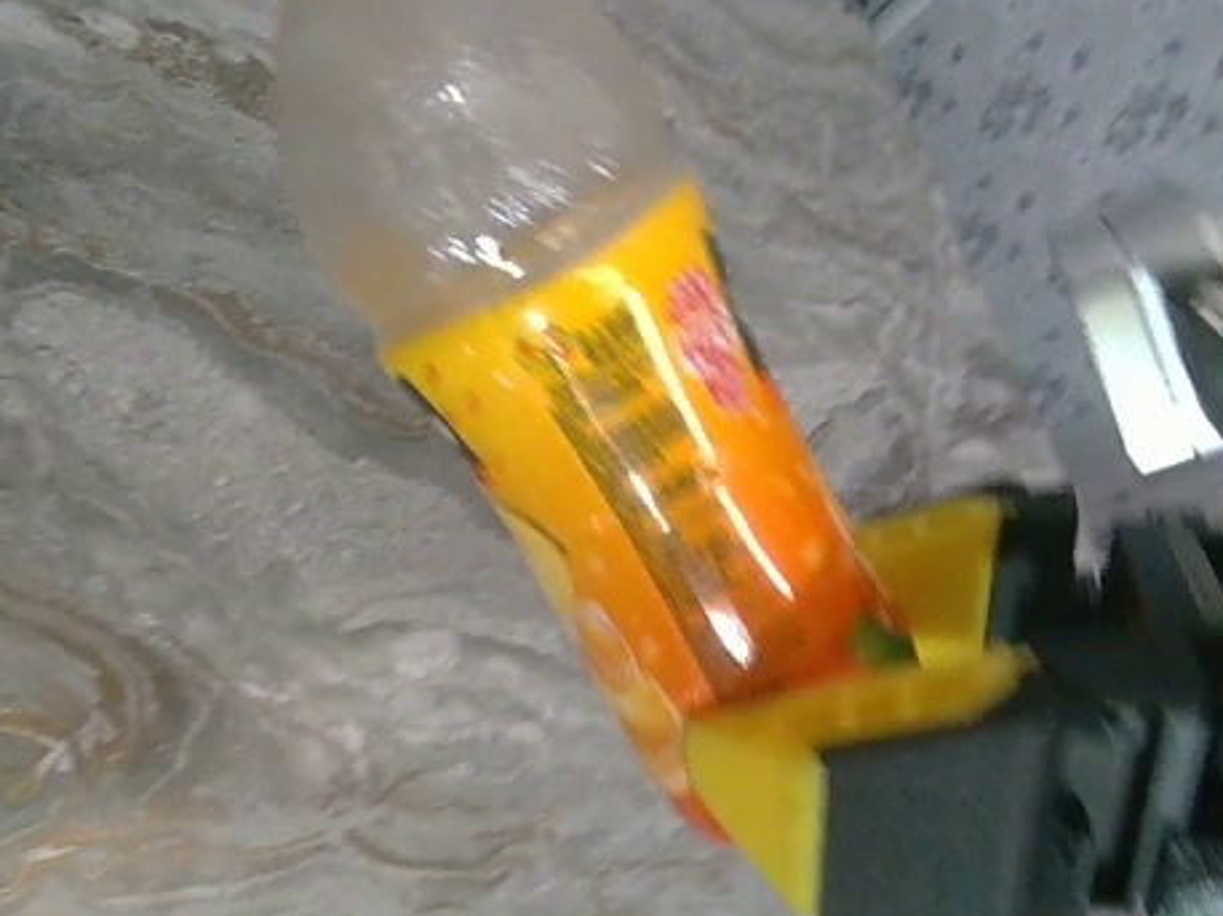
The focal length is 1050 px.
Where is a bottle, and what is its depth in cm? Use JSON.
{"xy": [498, 193], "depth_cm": 15.5}
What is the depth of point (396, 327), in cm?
17.1
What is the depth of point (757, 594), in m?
0.189
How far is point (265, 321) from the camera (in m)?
0.332
